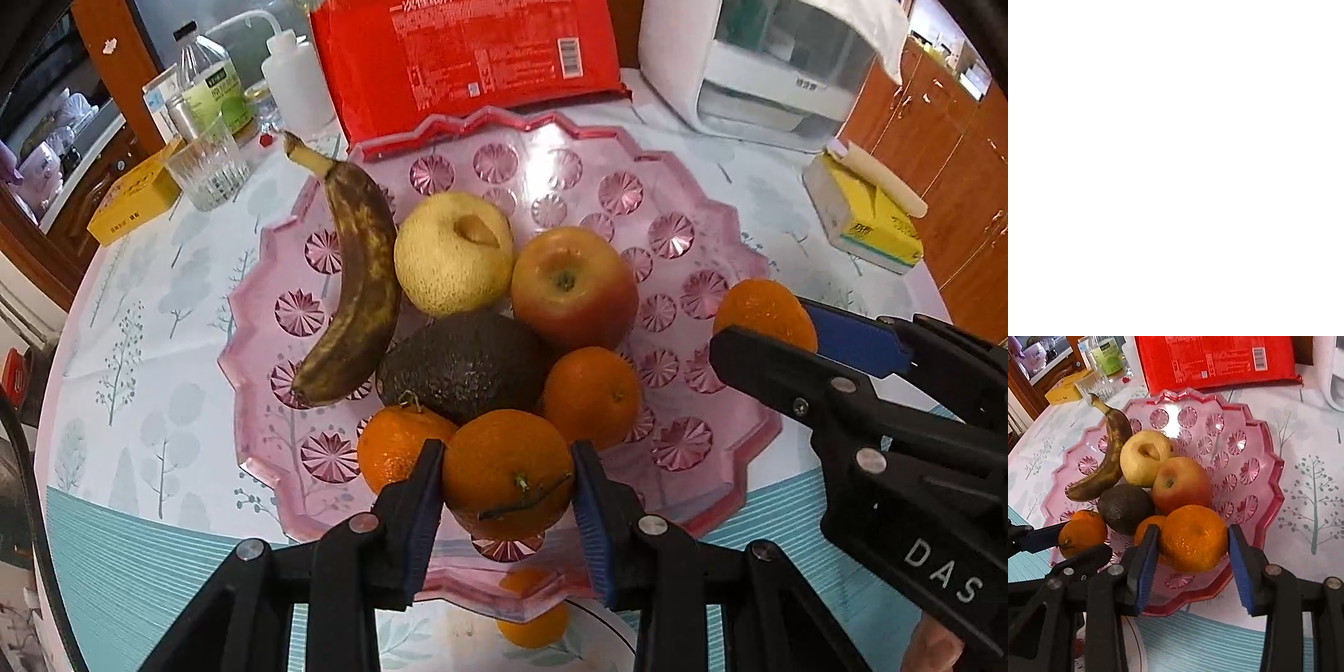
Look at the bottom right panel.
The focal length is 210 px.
Determine whether the tangerine near (1194, 537) is narrower than 1 inch.
Options: Yes | No
No
